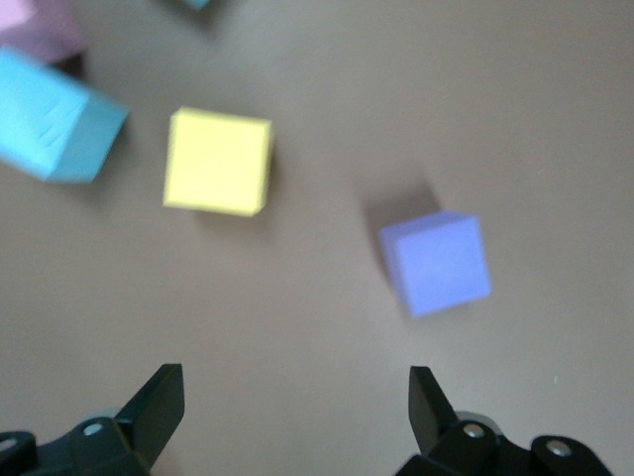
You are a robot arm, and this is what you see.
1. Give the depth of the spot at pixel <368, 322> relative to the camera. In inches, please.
13.4in.
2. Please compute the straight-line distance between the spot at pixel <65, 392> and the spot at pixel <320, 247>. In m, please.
0.257m.
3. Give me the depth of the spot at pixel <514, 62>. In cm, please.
31.6cm.
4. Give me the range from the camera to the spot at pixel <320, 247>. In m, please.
0.328m.
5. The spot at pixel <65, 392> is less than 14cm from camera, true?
No.
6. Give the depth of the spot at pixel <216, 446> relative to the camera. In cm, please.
34.8cm.
